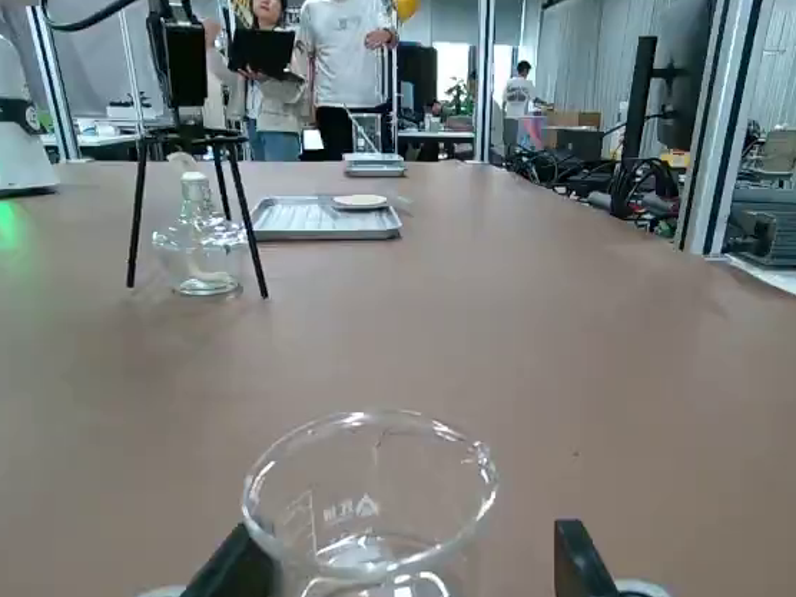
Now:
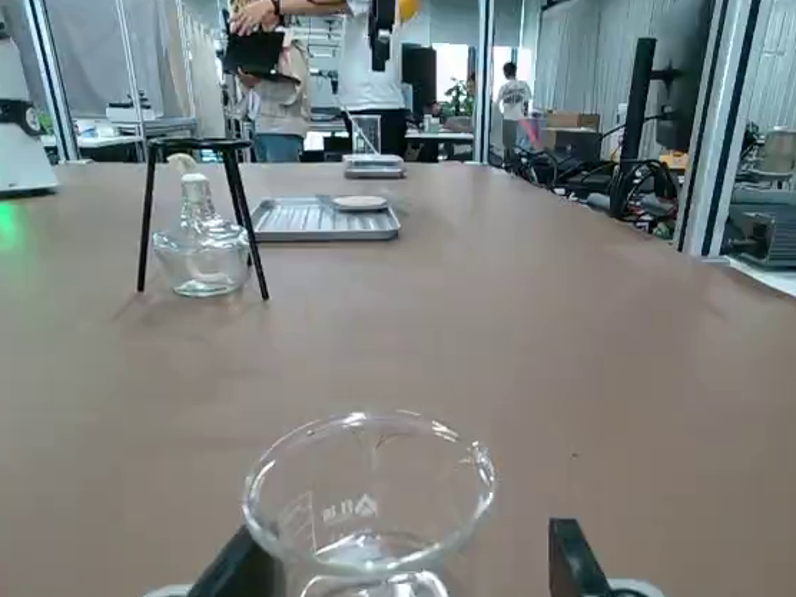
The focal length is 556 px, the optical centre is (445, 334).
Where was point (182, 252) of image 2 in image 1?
[182, 251]
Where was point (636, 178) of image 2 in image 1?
[637, 176]
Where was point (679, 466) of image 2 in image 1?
[681, 465]
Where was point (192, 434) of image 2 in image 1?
[192, 433]
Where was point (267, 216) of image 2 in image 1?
[266, 215]
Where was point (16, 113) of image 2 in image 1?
[15, 112]
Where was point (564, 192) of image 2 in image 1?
[565, 191]
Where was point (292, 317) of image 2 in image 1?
[293, 315]
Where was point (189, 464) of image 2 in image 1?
[189, 464]
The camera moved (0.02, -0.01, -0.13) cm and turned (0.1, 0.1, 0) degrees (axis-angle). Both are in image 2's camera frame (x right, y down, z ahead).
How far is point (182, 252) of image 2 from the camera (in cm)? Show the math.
In image 1: (182, 251)
Lens distortion: small
With the camera's turn undone = (182, 251) rotated by (-0.1, -0.1, 0) degrees = (181, 252)
Shift in x = 181 − 182 = -1 px, too small to triangulate
Depth by eye ≈ 45.4 cm
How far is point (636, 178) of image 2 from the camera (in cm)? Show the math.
In image 1: (637, 176)
Lens distortion: small
With the camera's turn undone = (637, 176) rotated by (-0.1, -0.1, 0) degrees = (636, 177)
Shift in y = 177 − 178 = -1 px, too small to triangulate
Depth by eye ≈ 100.1 cm
